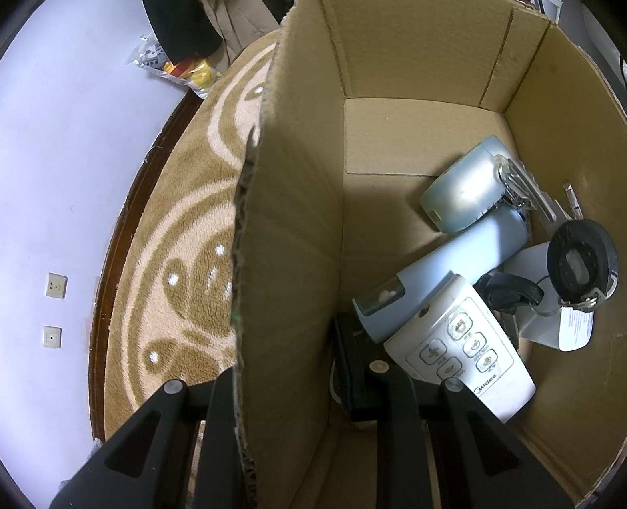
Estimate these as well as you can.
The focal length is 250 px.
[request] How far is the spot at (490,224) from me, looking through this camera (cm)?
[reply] 10.3 cm
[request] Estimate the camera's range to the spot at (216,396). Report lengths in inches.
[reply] 2.4 in
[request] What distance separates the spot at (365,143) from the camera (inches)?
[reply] 6.1 in
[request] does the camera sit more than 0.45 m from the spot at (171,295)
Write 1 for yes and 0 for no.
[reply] 0
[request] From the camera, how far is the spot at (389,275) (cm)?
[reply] 13.7 cm
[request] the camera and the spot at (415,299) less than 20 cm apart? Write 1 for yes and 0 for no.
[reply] 1
